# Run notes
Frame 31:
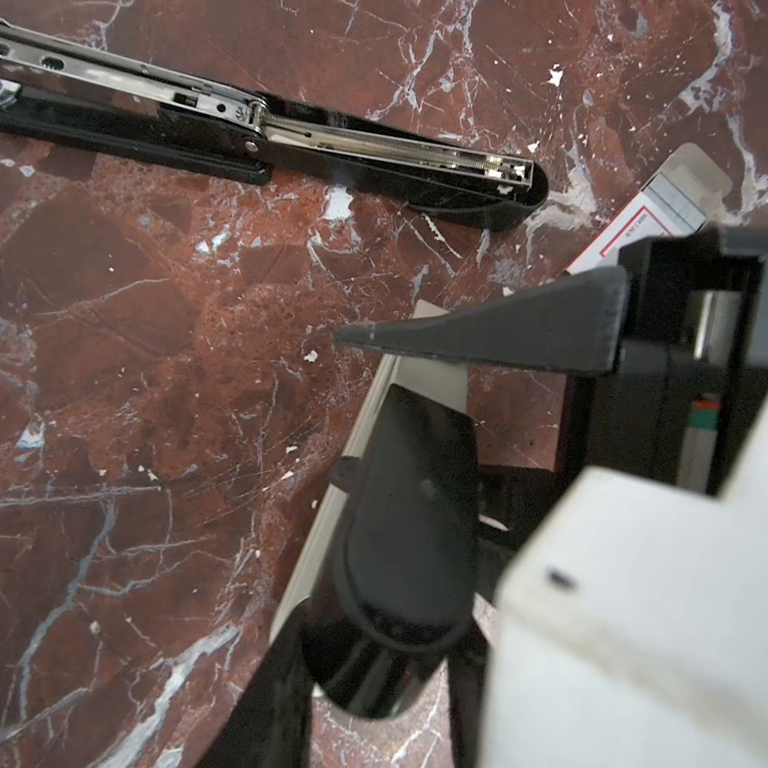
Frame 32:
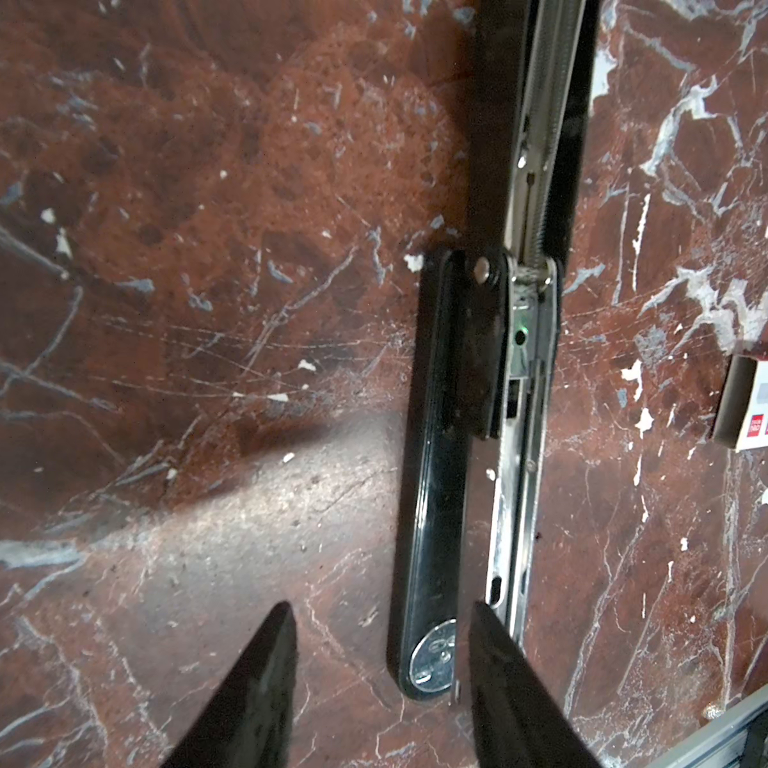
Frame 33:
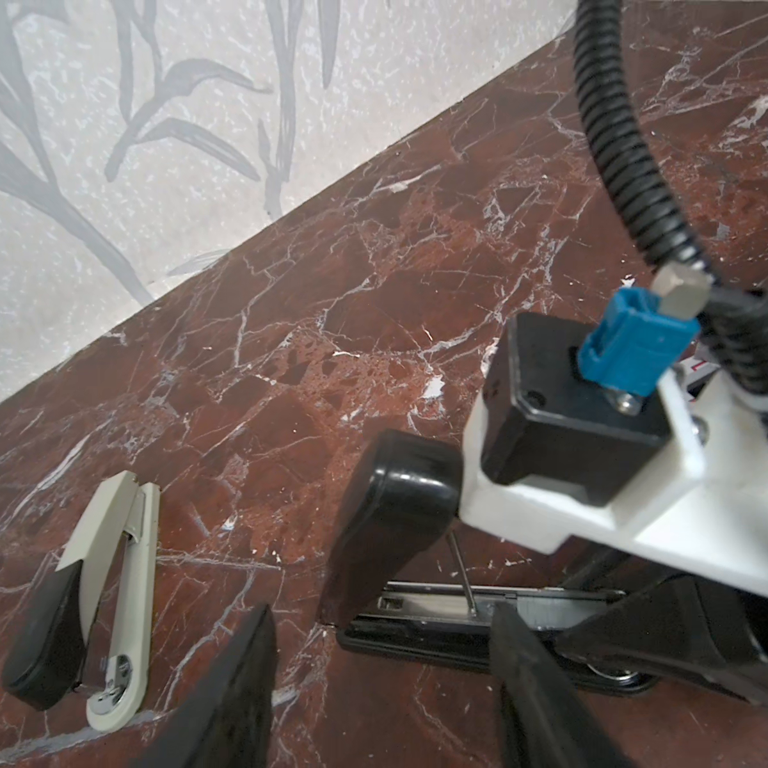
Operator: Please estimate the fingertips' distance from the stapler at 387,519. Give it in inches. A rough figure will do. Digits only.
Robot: 1
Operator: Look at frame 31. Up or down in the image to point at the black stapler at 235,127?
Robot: up
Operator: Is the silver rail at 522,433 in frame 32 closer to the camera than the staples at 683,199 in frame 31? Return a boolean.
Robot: true
